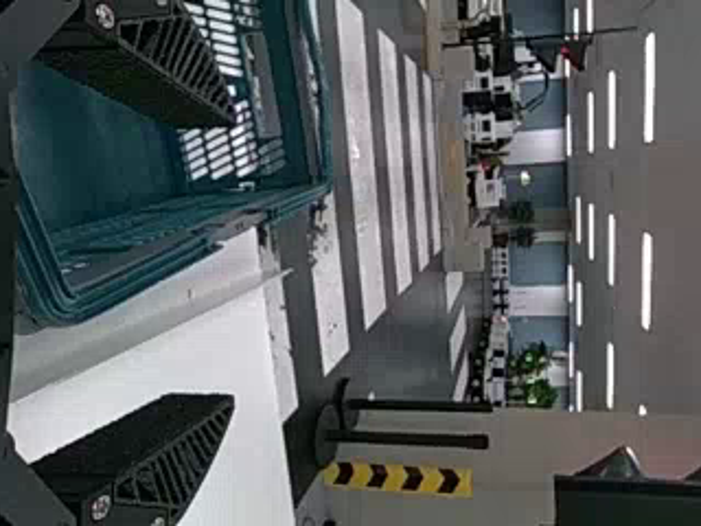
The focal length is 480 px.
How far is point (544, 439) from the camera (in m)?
2.70
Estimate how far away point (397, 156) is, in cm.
429.6
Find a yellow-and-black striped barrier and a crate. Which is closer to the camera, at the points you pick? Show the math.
Yellow-and-black striped barrier: pixel (349, 476), depth ~ 250.6 cm
Crate: pixel (143, 191), depth ~ 42.2 cm
Compare the depths: 42.2 < 250.6
Closer: crate
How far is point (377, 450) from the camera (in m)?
2.63
